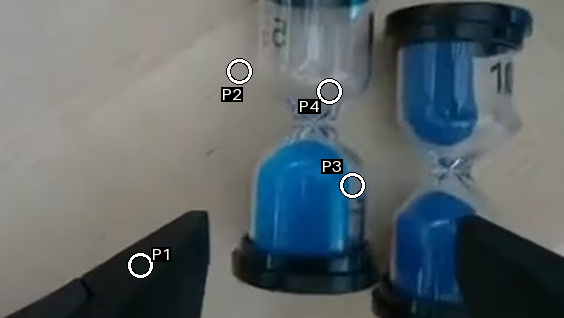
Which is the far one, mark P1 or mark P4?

Mark P4, I'd say.

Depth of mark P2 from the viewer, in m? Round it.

Roughly 0.19 m.

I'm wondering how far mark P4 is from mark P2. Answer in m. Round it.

Roughly 0.04 m in a straight line.

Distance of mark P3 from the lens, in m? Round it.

Looks like 0.17 m.

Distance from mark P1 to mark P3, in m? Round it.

I get 0.10 m.

